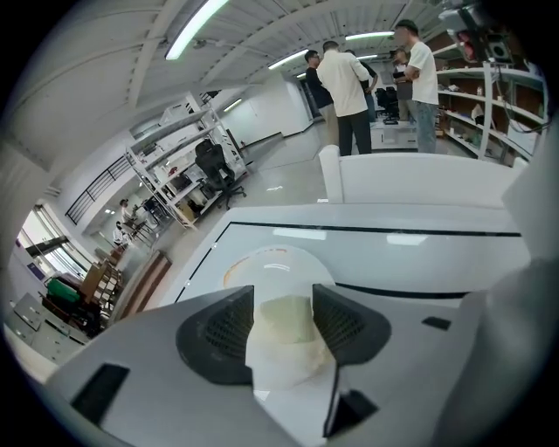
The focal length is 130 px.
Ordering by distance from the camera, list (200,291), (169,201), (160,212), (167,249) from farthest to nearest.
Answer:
(160,212) → (167,249) → (169,201) → (200,291)

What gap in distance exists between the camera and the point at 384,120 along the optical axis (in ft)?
5.485

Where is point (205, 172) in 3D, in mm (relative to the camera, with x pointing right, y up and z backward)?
(-1217, 815, -1866)

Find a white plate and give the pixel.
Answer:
[275, 261]

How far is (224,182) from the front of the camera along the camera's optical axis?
83.12 inches

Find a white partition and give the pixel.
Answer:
[419,179]

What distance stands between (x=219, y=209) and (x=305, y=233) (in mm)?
2656

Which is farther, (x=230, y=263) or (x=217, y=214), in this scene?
(x=217, y=214)

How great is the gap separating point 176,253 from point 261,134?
601.8cm

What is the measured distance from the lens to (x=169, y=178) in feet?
5.874

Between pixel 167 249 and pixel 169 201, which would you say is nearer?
pixel 169 201

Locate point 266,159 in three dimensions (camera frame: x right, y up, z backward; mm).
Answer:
(-473, 2004, -3880)

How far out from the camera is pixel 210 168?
1891 millimetres

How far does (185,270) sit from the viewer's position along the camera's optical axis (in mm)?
220

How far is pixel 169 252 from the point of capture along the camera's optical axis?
2.104m

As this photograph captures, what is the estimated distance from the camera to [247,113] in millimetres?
4821

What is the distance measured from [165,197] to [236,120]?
18.041 feet

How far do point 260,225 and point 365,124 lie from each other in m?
1.702

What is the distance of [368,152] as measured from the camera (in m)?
1.310
